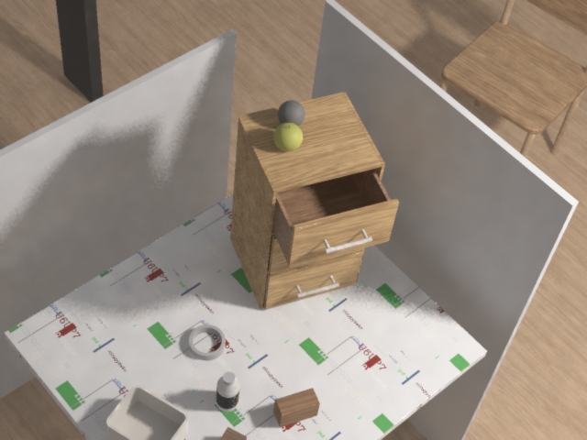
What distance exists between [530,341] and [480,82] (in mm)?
958

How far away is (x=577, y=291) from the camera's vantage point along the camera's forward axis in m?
4.005

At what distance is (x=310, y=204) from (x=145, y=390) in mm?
608

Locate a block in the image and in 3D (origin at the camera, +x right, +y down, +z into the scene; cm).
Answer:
[296, 407], at (0.8, 45.8, 265.2)

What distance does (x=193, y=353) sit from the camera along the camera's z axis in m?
2.785

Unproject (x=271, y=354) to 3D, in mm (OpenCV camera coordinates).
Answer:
(-56, 348, 2813)

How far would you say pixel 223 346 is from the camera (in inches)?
109.74

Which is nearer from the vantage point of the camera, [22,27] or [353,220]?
[353,220]

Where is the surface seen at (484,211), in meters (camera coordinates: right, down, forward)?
(0.480, -0.022, 2.721)

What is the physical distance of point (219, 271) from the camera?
9.693 ft

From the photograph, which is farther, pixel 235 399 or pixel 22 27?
pixel 22 27

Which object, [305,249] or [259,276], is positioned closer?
[305,249]

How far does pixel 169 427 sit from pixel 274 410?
0.862ft

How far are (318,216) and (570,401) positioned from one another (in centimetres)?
151.6

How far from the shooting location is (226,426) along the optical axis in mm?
2678

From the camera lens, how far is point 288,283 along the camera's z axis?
2.820 meters

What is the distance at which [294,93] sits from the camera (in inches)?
176.74

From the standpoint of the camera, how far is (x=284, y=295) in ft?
9.387
